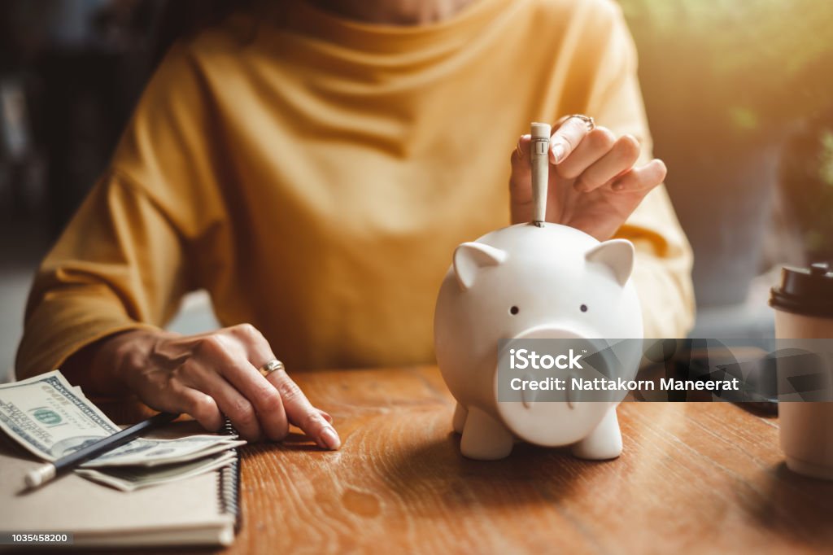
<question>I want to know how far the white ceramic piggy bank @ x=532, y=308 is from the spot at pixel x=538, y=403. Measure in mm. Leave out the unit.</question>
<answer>65</answer>
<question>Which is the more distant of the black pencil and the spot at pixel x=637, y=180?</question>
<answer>spot at pixel x=637, y=180</answer>
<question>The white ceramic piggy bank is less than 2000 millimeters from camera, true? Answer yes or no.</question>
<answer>yes</answer>
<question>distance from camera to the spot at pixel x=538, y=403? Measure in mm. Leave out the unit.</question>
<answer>799</answer>
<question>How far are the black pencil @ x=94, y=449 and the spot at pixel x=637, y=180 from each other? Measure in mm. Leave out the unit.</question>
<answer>478</answer>
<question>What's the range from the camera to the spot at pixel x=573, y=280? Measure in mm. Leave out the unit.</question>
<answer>806</answer>
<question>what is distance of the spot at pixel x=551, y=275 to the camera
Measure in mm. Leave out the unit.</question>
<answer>804</answer>
